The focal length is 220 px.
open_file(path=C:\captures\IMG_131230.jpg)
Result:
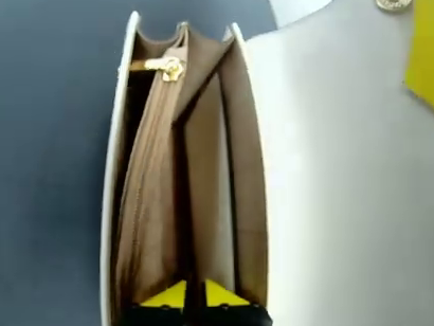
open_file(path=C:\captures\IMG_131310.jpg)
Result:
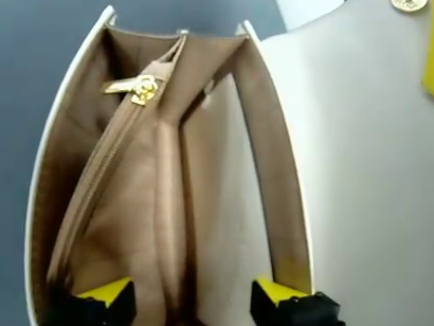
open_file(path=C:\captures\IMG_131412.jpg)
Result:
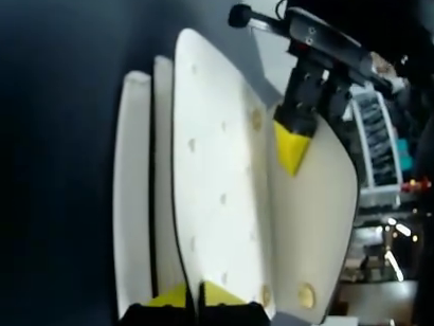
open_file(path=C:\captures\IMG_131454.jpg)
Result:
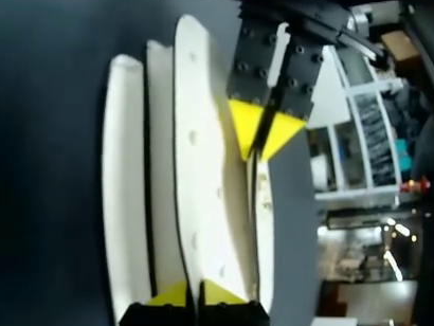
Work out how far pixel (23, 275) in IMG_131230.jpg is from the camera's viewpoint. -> 10.5 cm
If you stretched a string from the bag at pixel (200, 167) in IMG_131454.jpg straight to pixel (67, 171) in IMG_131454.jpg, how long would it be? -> 7.5 cm
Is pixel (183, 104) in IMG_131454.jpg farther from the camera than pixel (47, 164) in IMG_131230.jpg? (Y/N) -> N
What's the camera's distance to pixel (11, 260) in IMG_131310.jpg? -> 10.1 cm
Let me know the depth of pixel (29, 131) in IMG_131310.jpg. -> 13.1 cm
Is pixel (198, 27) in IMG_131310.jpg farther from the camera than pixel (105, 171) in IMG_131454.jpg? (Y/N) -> Y
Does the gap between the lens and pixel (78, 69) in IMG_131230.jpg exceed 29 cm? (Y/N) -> N
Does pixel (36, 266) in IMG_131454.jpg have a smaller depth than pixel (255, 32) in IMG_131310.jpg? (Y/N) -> Y
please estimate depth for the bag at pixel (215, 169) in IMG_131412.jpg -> 14.1 cm
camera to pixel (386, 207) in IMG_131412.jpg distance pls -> 192.4 cm
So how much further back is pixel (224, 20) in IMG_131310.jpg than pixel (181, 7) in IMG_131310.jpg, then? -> 4.1 cm
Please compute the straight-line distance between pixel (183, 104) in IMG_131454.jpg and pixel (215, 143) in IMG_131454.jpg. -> 3.6 cm
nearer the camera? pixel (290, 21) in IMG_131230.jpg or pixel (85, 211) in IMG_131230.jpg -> pixel (85, 211) in IMG_131230.jpg
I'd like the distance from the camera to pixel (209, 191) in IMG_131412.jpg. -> 13.1 cm
